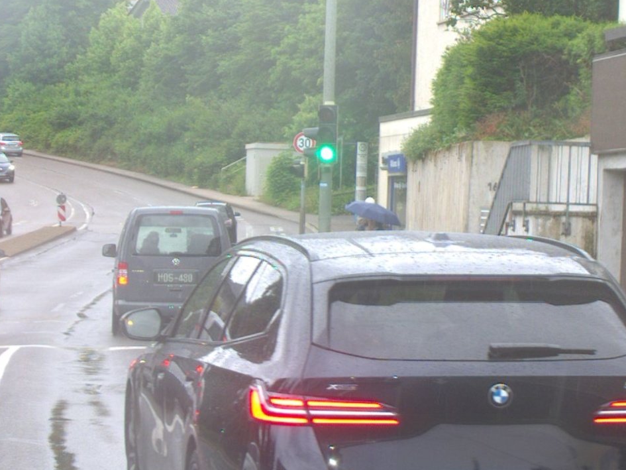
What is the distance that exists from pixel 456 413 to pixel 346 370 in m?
0.38

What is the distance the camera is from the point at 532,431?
24.6 feet

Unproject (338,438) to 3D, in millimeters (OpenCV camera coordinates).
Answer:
(83, 655, 7372)

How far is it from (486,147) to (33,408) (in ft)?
59.6

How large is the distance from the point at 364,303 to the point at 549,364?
634mm

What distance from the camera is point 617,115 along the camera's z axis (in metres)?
29.7

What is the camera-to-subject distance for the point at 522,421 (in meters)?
7.43

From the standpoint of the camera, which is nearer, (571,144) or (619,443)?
(619,443)

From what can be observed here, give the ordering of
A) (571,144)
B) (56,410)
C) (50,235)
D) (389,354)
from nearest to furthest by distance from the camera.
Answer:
(389,354)
(56,410)
(571,144)
(50,235)

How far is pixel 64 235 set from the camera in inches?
3099

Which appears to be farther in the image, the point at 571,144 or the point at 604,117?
the point at 604,117

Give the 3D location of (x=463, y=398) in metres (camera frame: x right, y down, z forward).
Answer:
(0.49, 0.53, 7.45)

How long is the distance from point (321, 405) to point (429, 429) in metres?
0.37

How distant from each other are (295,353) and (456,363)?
1.73ft

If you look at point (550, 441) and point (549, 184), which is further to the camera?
point (549, 184)

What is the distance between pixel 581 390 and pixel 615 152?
22.7 metres

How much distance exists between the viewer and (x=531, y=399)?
7.47 meters

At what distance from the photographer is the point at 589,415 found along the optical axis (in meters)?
7.44

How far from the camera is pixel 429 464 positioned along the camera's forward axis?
7.47 metres

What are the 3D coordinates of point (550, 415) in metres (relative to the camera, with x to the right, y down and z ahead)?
(0.78, 0.59, 7.46)

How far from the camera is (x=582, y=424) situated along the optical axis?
7.45m

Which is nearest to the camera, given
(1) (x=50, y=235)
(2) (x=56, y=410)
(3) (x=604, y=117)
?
(2) (x=56, y=410)

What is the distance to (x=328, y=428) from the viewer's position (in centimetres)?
741
